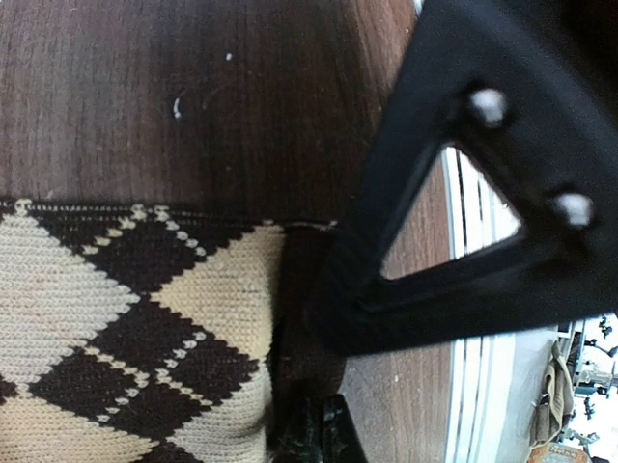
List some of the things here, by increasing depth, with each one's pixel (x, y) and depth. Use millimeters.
- brown cloth: [136, 333]; 62 mm
- brown cloth: [555, 407]; 412 mm

